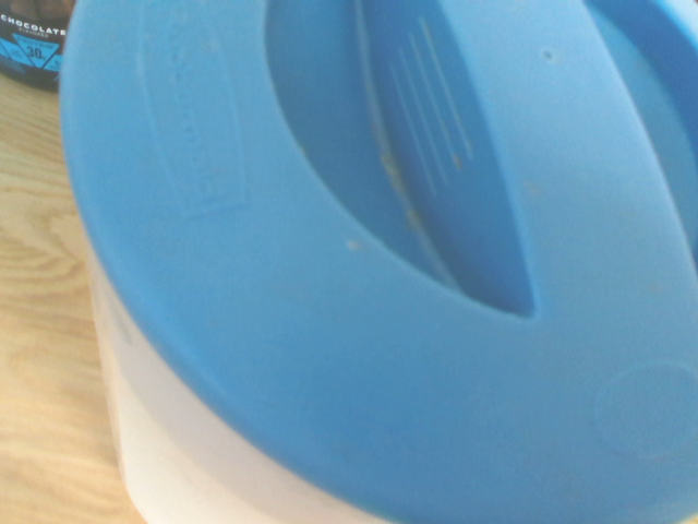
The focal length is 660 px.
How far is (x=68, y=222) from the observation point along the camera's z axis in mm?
368

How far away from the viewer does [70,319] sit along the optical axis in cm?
34.4

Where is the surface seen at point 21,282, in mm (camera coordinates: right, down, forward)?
(-170, 14, 345)

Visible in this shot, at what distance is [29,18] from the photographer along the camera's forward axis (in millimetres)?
391

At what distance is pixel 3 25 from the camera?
38.5cm

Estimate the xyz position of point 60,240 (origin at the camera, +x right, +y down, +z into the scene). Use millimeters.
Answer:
(-157, -8, 362)

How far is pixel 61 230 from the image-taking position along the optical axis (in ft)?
1.20

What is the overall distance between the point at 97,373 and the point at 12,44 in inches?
7.94

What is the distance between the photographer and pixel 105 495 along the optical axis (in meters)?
0.31

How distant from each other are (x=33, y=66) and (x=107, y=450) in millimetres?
226

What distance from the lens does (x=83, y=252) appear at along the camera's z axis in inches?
14.24

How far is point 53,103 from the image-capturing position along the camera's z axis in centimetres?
40.2

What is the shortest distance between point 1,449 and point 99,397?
47 mm

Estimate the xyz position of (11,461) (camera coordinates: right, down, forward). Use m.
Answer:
(-0.155, 0.094, 0.305)

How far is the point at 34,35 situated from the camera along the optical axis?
390 millimetres
